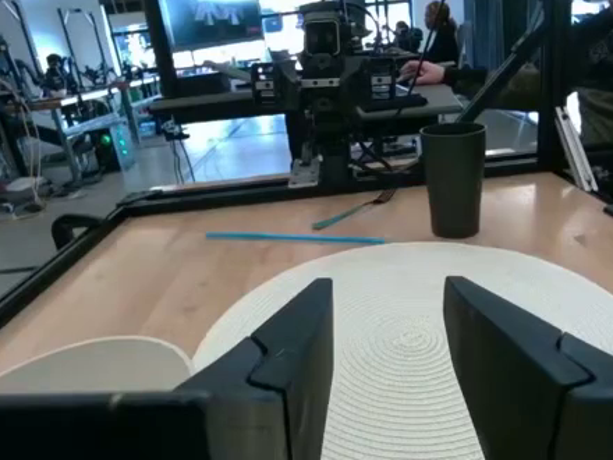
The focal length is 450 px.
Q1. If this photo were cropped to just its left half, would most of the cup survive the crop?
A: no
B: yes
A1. A

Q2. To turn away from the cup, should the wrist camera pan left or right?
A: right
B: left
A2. B

